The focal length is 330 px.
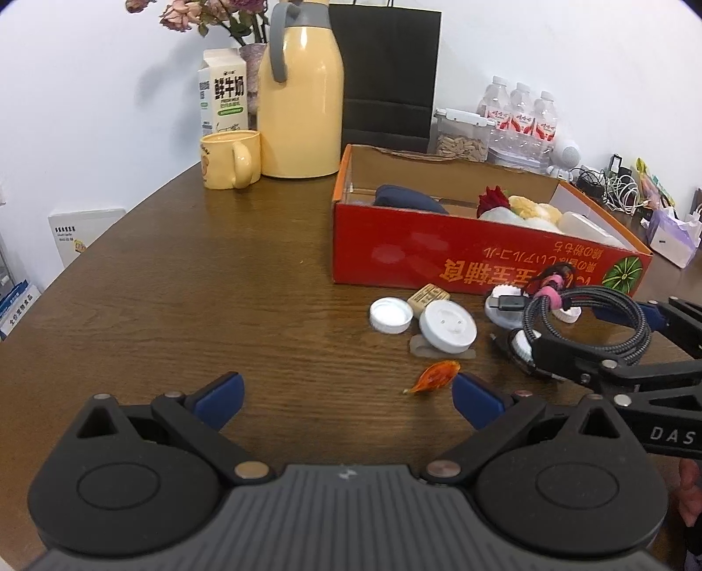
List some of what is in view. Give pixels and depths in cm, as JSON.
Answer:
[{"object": "caps", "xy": [390, 315], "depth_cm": 23.0}, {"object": "orange fish", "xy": [436, 376], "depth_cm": 18.6}]

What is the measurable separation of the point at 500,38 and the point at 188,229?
0.739 meters

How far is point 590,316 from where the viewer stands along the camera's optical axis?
0.256m

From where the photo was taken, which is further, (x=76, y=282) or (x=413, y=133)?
(x=413, y=133)

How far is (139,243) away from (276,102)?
28.1 cm

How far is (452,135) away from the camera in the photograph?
553 mm

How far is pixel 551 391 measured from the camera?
18.7cm

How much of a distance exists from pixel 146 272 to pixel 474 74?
727mm

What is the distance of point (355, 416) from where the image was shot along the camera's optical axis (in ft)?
0.570

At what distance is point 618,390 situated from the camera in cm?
9.5

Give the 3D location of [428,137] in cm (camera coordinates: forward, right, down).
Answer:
(56.9, 15.4, -30.1)

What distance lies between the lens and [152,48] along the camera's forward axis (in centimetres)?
52.7

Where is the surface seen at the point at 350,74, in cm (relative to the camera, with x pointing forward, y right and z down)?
(51.4, 0.2, -40.8)

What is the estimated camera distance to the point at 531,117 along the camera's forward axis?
578 mm

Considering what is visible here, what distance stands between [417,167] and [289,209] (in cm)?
18.2

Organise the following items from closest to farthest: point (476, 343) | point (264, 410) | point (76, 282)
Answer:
point (264, 410)
point (476, 343)
point (76, 282)

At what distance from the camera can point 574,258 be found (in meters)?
0.236

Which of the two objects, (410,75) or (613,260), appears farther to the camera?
(410,75)
